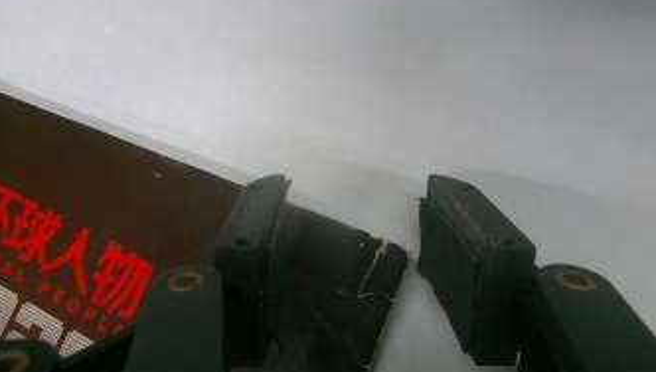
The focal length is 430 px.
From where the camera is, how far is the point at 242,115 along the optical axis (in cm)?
13.3

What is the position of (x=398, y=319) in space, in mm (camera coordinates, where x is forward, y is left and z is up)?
(107, -17, -33)

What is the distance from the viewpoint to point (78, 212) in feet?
0.417

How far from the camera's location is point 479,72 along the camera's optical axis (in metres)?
0.119

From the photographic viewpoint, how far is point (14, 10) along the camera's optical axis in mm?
172

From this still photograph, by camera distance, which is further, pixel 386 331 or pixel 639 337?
pixel 386 331

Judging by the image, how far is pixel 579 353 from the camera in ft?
0.173

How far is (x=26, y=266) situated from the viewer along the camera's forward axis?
134 mm

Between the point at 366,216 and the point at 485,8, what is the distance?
0.069m

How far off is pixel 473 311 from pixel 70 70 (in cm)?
15.9

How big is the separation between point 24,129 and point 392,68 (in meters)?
0.130

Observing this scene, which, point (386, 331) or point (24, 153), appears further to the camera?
point (24, 153)

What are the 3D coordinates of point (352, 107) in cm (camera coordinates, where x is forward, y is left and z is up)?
(12.5, -0.7, 2.3)

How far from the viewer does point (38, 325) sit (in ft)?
0.387

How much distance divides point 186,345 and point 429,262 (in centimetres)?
5.2

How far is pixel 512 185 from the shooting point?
0.359ft

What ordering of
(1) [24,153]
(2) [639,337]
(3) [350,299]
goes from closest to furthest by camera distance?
(2) [639,337] → (3) [350,299] → (1) [24,153]

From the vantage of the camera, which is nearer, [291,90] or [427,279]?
[427,279]

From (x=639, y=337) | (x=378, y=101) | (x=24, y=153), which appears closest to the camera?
(x=639, y=337)

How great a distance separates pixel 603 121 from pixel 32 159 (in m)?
0.174

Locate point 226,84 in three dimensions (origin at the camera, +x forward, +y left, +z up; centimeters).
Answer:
(13.7, 3.3, 3.3)

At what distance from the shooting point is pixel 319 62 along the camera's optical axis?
0.132 meters

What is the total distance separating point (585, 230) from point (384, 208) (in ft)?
0.158
